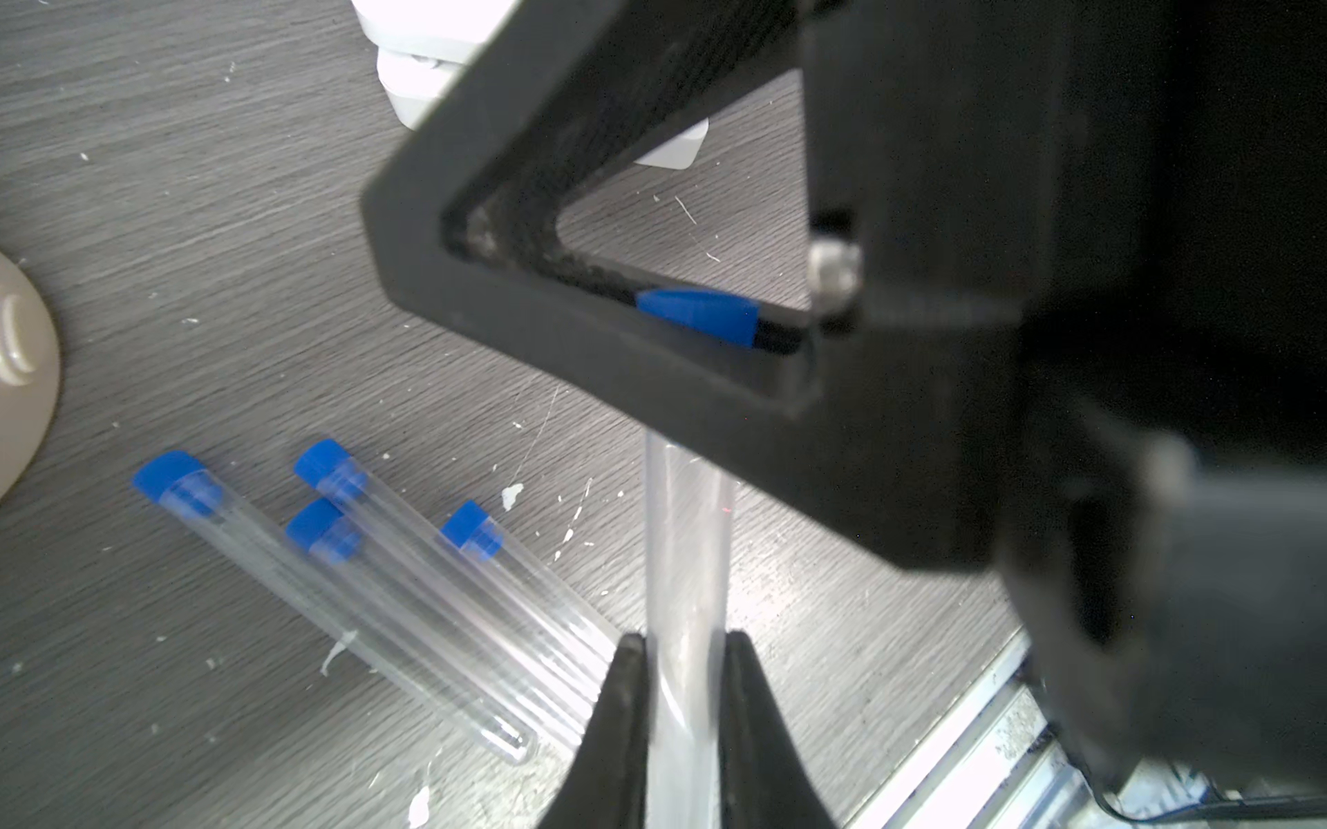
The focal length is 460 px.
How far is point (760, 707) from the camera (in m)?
0.072
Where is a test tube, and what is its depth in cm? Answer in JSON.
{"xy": [177, 481], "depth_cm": 15.5}
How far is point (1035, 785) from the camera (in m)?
0.230
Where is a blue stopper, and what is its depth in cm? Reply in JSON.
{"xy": [311, 528], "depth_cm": 16.6}
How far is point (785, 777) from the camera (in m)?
0.061
